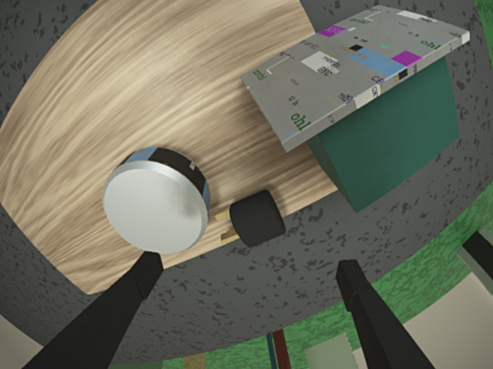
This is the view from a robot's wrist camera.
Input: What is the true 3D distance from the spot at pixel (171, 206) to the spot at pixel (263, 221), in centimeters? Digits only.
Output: 6.6
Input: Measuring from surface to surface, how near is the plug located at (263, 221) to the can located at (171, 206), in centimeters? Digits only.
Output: 0.6
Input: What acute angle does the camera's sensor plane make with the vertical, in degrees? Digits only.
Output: 60
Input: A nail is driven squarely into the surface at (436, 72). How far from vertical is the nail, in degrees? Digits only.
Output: 0
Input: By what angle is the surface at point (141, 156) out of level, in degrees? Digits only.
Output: 90
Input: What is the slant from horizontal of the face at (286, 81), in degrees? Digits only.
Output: 72
